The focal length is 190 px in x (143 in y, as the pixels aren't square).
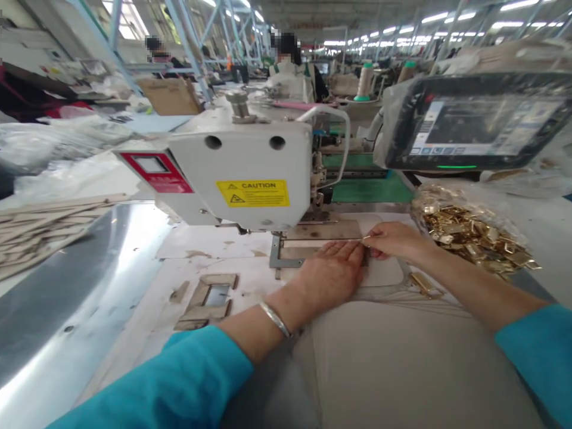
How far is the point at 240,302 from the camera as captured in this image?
27.3cm

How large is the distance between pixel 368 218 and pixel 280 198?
0.894ft

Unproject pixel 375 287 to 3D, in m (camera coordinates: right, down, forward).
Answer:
(0.135, 0.146, 0.270)

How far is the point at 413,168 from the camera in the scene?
10.69 inches

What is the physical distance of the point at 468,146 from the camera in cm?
24.2

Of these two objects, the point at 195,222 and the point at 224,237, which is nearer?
the point at 195,222

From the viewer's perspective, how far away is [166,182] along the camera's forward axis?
19.0 cm

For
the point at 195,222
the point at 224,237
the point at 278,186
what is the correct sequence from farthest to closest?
the point at 224,237
the point at 195,222
the point at 278,186

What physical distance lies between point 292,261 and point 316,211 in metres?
0.153

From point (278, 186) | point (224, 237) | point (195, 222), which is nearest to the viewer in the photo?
point (278, 186)

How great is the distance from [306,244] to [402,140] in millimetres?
258

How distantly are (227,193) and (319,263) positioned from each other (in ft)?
0.562

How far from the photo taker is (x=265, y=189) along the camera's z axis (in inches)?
7.10

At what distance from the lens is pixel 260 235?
371 mm

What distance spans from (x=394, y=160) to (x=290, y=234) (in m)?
0.236

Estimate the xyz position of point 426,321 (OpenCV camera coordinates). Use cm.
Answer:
(17.4, 17.7, 21.4)

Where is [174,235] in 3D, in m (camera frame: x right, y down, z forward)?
(-0.208, 0.053, 0.388)

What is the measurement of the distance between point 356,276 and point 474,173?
641 millimetres

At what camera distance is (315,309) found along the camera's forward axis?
214 millimetres

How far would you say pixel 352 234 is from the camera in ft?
1.141

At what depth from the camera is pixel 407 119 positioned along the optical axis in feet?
0.731

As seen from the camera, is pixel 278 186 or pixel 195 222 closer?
pixel 278 186
